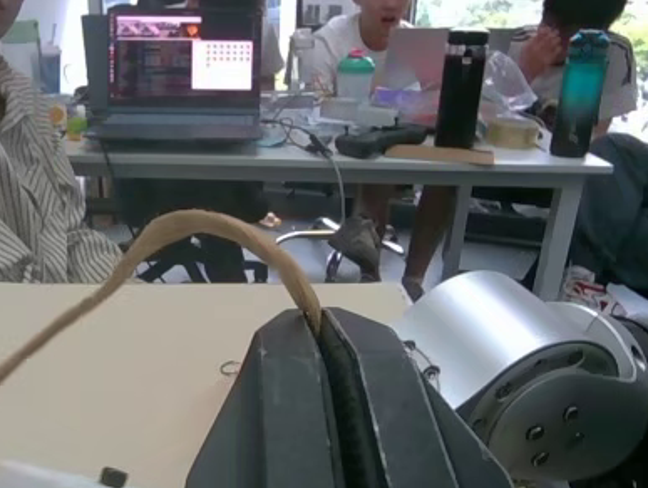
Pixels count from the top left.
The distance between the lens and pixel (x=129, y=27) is 126.9 cm.
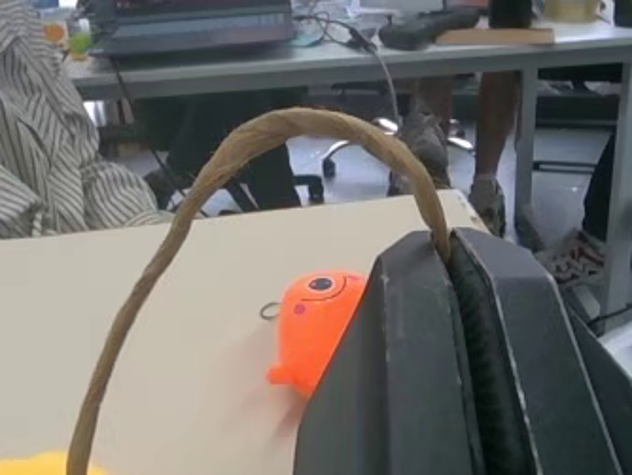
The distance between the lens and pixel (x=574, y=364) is 6.7 cm.
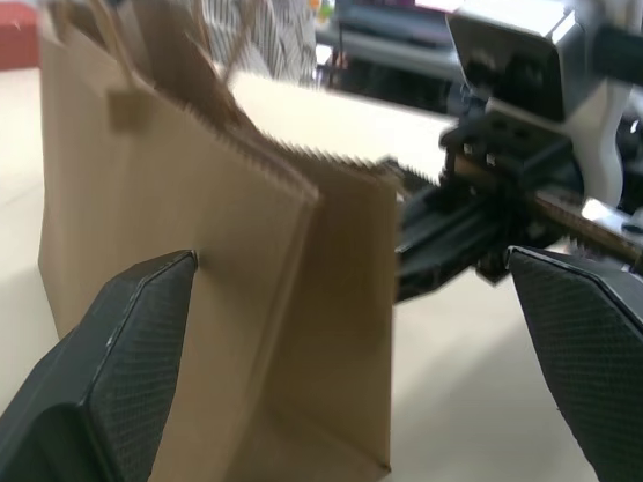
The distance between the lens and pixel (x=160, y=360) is 7.5 cm.
